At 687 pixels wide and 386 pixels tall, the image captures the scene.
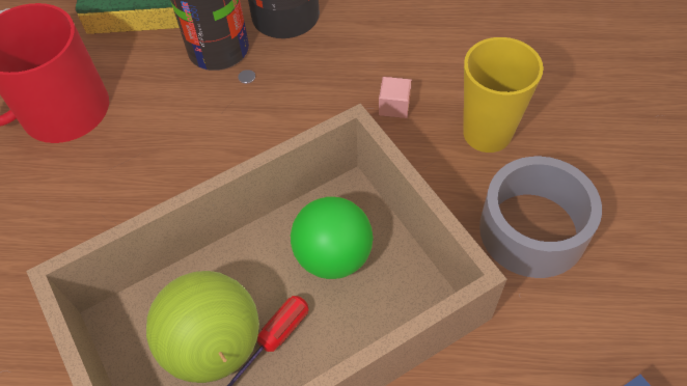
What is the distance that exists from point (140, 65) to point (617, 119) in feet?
1.616

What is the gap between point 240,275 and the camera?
588 mm

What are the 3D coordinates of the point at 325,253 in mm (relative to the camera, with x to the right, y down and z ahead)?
(-14, 48, 534)

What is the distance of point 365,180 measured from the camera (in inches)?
25.11

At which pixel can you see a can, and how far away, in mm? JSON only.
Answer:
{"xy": [205, 4], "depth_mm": 644}

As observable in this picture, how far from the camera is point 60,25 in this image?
25.96 inches

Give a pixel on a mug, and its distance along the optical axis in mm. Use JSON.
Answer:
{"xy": [45, 90], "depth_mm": 619}

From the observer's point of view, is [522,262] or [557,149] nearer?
[522,262]

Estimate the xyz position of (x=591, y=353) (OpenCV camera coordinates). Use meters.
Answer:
(0.198, 0.128, 0.543)

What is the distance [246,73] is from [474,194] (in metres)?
0.271

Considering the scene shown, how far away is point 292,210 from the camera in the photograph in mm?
622

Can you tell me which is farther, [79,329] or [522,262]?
[522,262]

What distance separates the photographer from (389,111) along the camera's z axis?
26.52 inches

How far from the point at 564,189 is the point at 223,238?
0.996 feet

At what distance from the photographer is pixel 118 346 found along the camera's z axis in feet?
1.827

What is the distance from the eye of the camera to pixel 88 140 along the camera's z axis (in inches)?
26.70

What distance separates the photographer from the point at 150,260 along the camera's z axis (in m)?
0.575

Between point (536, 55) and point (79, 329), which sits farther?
point (536, 55)

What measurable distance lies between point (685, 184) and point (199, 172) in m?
0.451
